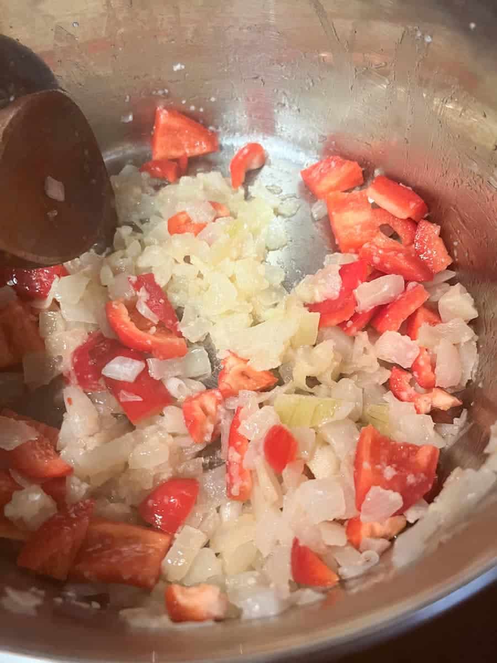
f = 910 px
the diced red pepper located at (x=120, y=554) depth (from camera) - 0.257 m
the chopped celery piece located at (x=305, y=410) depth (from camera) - 0.278 m
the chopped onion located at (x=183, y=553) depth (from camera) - 0.261 m
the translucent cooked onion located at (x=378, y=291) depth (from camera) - 0.301 m
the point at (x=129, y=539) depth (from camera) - 0.260 m
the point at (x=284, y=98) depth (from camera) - 0.350 m
